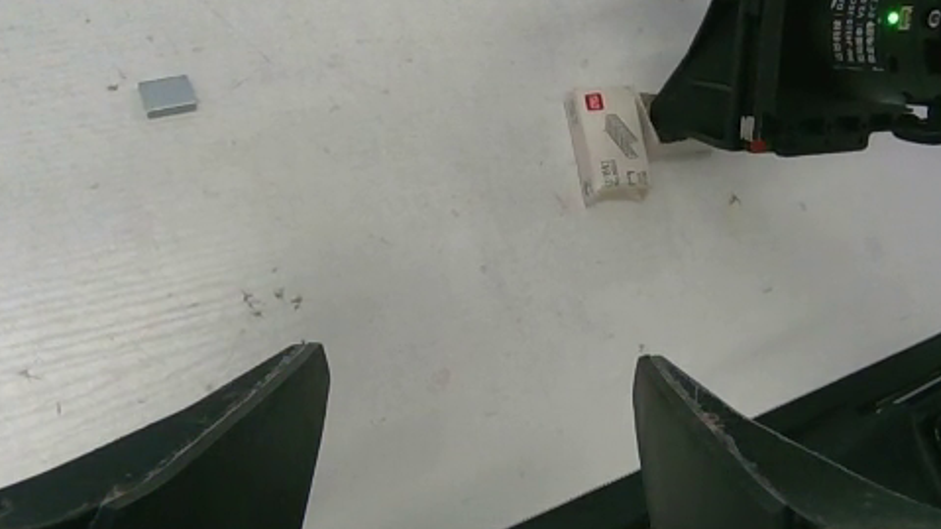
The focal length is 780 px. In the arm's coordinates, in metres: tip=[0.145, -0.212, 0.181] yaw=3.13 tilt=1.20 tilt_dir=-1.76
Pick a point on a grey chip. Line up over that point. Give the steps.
Grey chip: pixel (167, 95)
Going straight down, the gripper lands at: (318, 431)
Offset right in the picture ≈ -0.069 m
Offset up in the picture ≈ 0.125 m
Picture right, in the arm's axes = (cos(yaw), sin(yaw)) = (cos(3.13), sin(3.13)) = (-1.000, 0.012)
Picture up, in the arm's axes = (-sin(yaw), cos(yaw)) = (-0.012, -1.000)
Move = offset right × picture right + offset up × picture up = -0.069 × (-1.000, 0.012) + 0.125 × (-0.012, -1.000) = (0.068, -0.126) m
New position = tip + move = (0.145, -0.212) + (0.068, -0.126) = (0.213, -0.338) m
Distance to move = √(0.068² + (-0.126)²) = 0.143 m
Lined up to begin with (within 0.02 m)? 0.143 ≥ 0.02, so no
